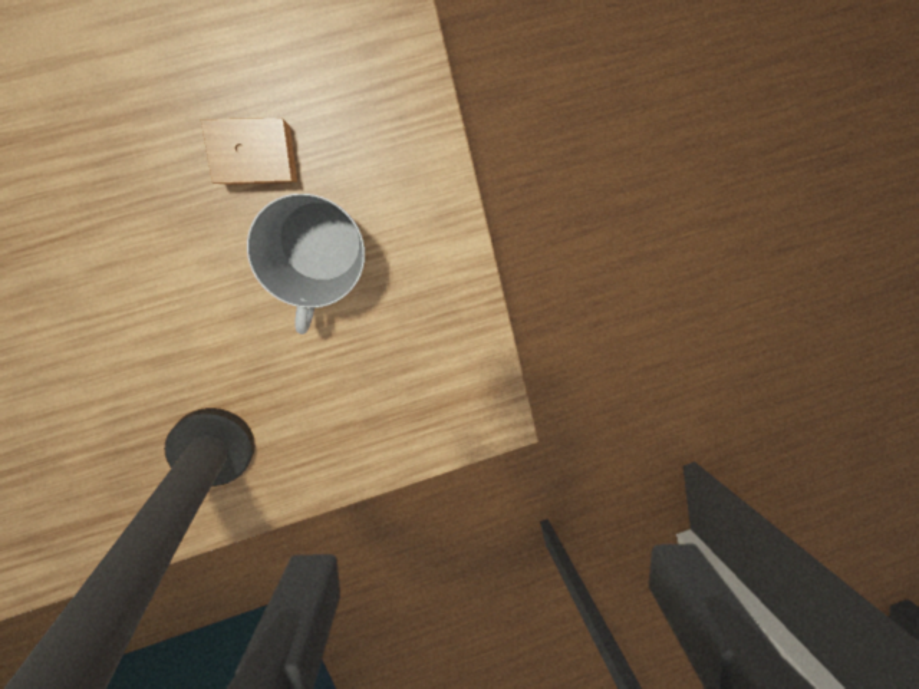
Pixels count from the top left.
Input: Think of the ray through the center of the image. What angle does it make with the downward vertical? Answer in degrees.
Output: 19°.
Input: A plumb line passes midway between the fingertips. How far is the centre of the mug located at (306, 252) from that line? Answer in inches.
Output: 4 in.
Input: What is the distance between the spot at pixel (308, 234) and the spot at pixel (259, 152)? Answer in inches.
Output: 3 in.
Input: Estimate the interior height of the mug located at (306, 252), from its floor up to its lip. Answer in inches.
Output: 4 in.
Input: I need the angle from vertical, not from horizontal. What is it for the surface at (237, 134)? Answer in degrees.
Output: 90°.
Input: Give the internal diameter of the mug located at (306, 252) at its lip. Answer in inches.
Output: 4 in.
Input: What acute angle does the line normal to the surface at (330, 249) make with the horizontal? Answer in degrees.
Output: 90°.
